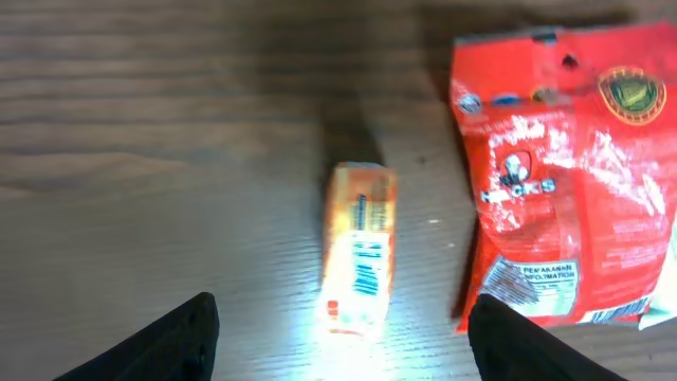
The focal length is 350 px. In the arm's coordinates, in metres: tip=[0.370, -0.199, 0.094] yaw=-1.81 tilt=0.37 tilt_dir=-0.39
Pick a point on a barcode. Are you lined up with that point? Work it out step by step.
Barcode: pixel (633, 308)
Where the gripper would land: (332, 261)
Error right in the picture: about 0.160 m
Error up in the picture: about -0.033 m
Picture right, in the arm's axes = (cos(yaw), sin(yaw)) = (cos(-1.81), sin(-1.81)) = (-0.237, -0.972)
Picture up, in the arm's axes = (-sin(yaw), cos(yaw)) = (0.972, -0.237)
Move = error right * picture right + error up * picture up = 0.160 * (-0.237, -0.972) + (-0.033) * (0.972, -0.237) = (-0.070, -0.148) m
Target = tip + move = (0.370, -0.199) + (-0.070, -0.148) = (0.300, -0.347) m
Length of the move = sqrt((-0.070)^2 + (-0.148)^2) = 0.164 m
Lined up (within 0.02 m)? 0.164 >= 0.02, so no
